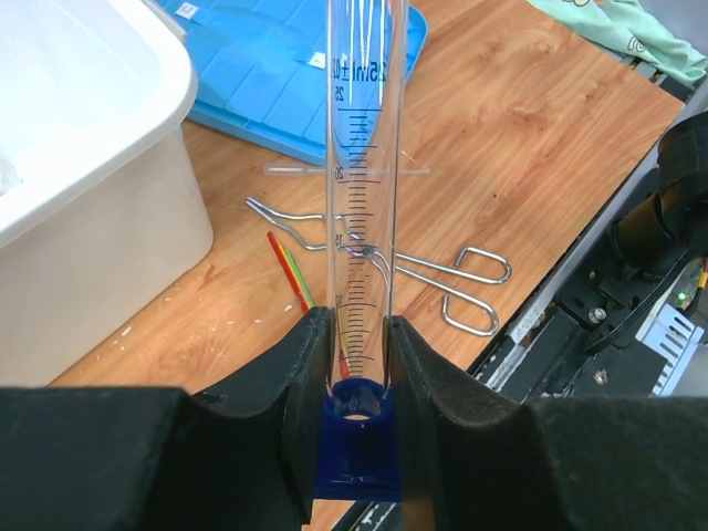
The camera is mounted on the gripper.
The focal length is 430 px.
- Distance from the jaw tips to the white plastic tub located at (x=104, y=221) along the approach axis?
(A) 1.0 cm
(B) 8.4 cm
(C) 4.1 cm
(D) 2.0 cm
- B
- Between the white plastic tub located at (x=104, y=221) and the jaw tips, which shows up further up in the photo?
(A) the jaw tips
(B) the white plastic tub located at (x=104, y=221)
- B
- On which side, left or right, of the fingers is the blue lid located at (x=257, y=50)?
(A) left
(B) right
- A
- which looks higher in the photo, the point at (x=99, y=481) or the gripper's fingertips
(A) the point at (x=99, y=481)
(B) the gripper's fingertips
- B
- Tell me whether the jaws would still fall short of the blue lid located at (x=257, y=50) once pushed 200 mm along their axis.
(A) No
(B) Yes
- B
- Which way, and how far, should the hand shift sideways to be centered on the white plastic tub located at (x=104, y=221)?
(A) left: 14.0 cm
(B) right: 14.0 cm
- A
